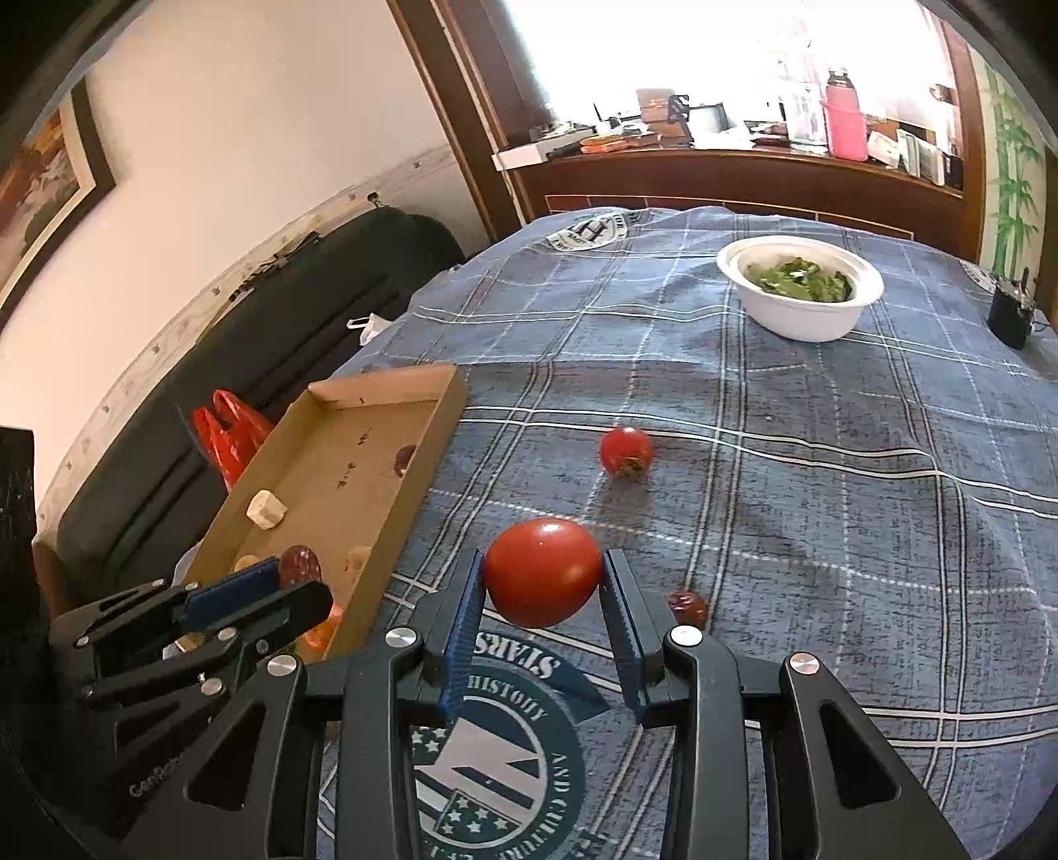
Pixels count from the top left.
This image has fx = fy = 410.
Teleop here, how wide is the red tomato at (541, 571) so I can set the jaws in cm? -> 3.3
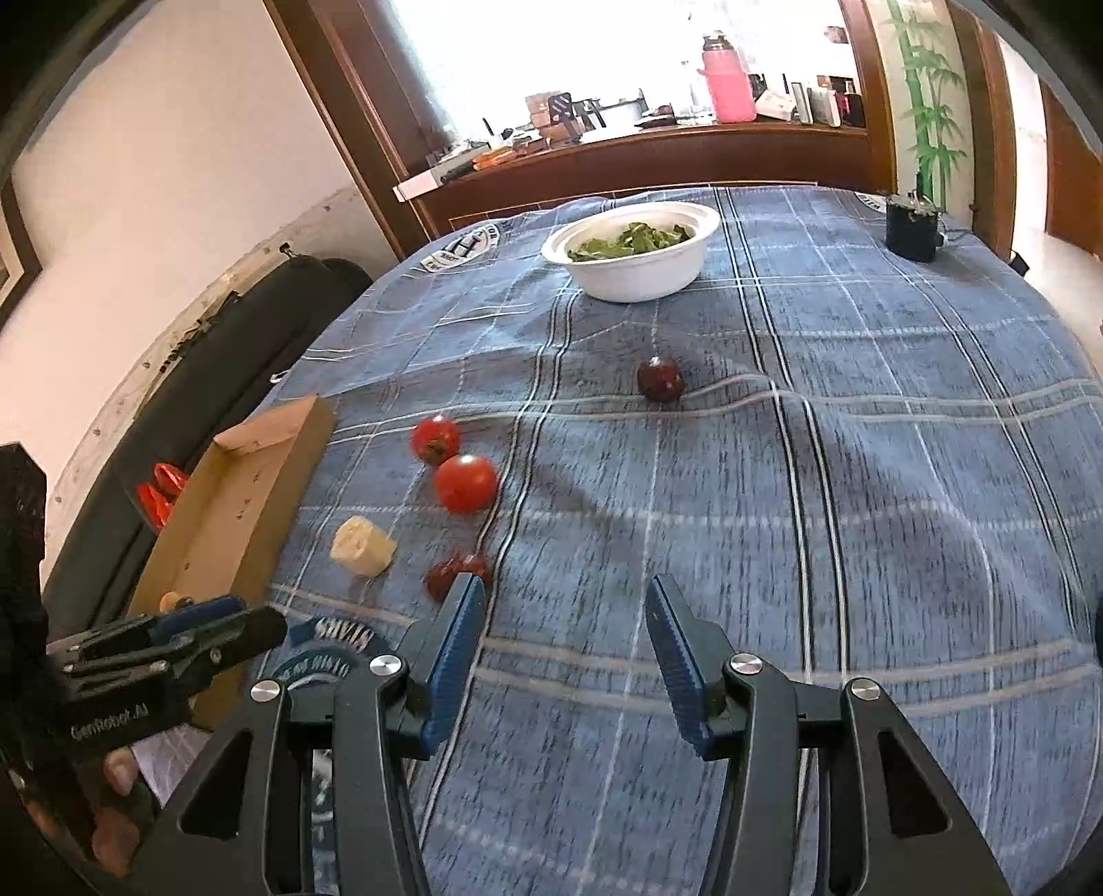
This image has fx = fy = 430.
Teleop here, how wide is the dark red wrinkled fruit at (660, 380) so I can set the jaws in cm? -> 2.7
